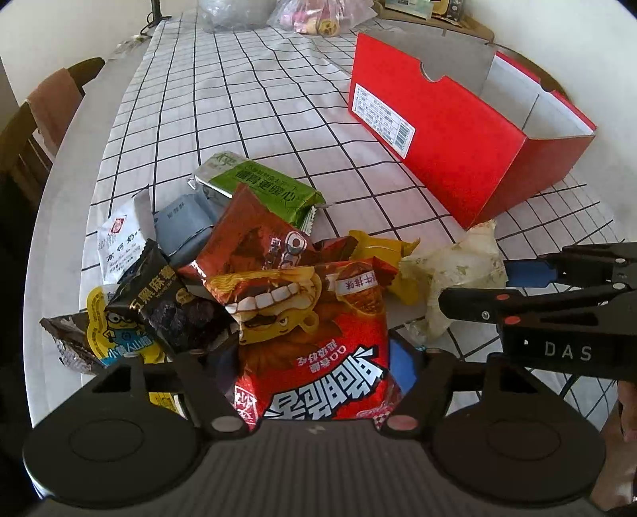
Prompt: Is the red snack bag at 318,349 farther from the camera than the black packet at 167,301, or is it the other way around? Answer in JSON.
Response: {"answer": "black packet"}

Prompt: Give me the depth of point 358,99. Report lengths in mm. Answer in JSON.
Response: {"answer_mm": 302}

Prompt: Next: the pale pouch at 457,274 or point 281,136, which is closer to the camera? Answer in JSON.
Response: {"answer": "pale pouch at 457,274"}

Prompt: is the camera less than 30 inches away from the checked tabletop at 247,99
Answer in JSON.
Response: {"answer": true}

